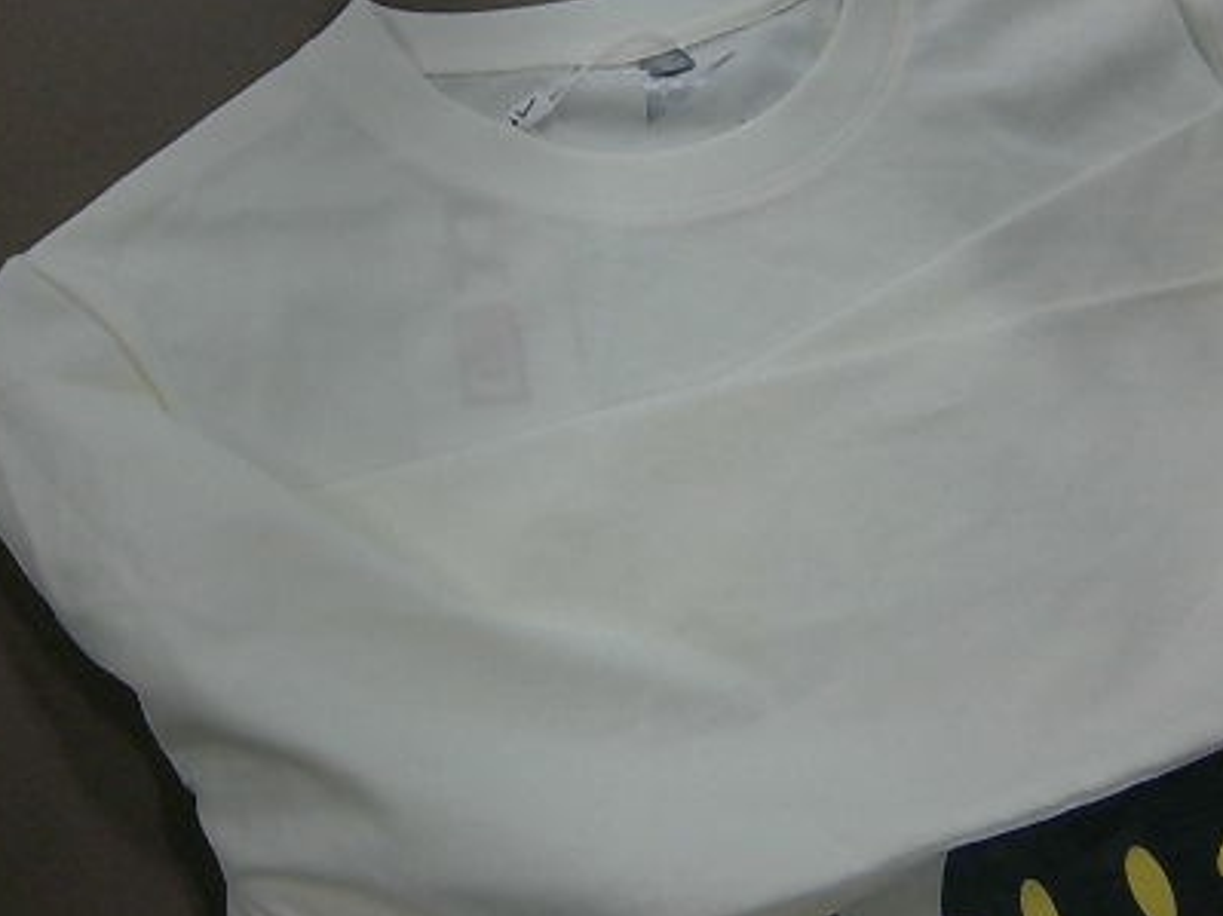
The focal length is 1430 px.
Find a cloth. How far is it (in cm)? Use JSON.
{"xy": [685, 451], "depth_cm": 39.1}
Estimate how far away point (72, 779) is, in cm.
33.4
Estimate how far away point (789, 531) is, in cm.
38.4
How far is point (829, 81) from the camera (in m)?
0.457
